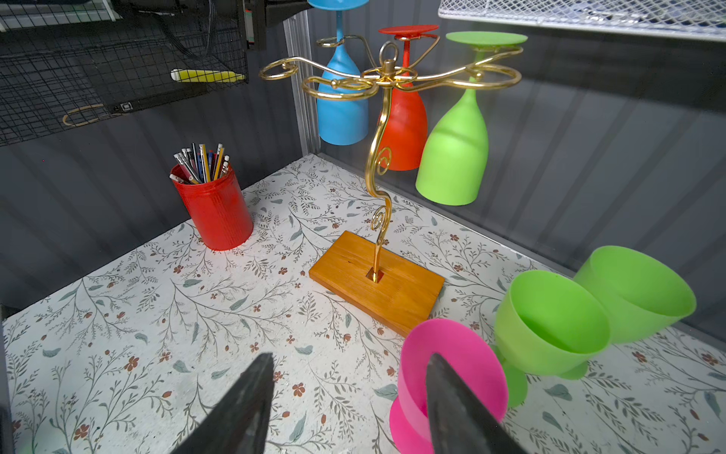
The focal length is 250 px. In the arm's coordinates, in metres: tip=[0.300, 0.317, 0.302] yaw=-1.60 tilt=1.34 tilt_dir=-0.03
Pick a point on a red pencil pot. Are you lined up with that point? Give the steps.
Red pencil pot: at (213, 201)
Going straight down, the gripper lands: below the picture
Gap right in the picture ≈ -0.239 m
Gap up in the picture ≈ 0.333 m
Picture right, in the arm's axes = (cos(yaw), sin(yaw)) = (cos(-1.60), sin(-1.60)) = (-0.029, -1.000)
Picture up, in the arm's axes = (-sin(yaw), cos(yaw)) = (1.000, -0.029)
Move = gap right × picture right + gap up × picture up = -0.239 × (-0.029, -1.000) + 0.333 × (1.000, -0.029) = (0.340, 0.229) m
Target = tip + move = (0.300, 0.317) + (0.340, 0.229) = (0.640, 0.546) m
Length of the move = √(0.340² + 0.229²) = 0.410 m
Lined up (within 0.02 m)? 0.410 ≥ 0.02, so no
